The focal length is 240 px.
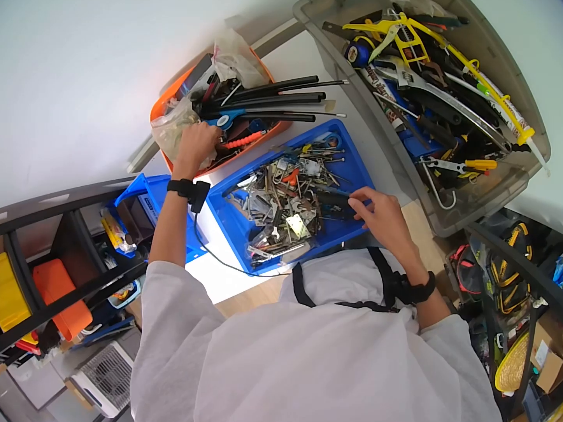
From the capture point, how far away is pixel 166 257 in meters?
0.385

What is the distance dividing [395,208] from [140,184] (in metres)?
0.699

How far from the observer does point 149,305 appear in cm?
31.8

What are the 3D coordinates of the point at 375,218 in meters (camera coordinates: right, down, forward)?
(0.159, 0.011, 0.384)

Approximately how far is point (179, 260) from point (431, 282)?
45.1 centimetres

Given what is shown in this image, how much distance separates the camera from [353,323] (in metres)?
0.326

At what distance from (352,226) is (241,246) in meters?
0.335

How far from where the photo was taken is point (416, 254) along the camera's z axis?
1.163 ft

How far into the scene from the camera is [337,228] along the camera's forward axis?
679 millimetres

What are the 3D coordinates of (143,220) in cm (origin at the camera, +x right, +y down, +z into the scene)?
(-45.7, 2.7, 70.2)

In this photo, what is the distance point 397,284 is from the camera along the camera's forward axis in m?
0.387

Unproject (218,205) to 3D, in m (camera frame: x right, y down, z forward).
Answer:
(-0.189, -0.018, 0.709)

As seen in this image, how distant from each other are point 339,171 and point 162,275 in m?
0.505

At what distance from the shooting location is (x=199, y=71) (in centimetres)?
51.2

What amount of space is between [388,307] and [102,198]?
3.868ft

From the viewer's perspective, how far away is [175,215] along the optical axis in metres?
0.414

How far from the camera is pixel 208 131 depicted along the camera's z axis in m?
0.473

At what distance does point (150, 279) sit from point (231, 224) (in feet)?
1.297
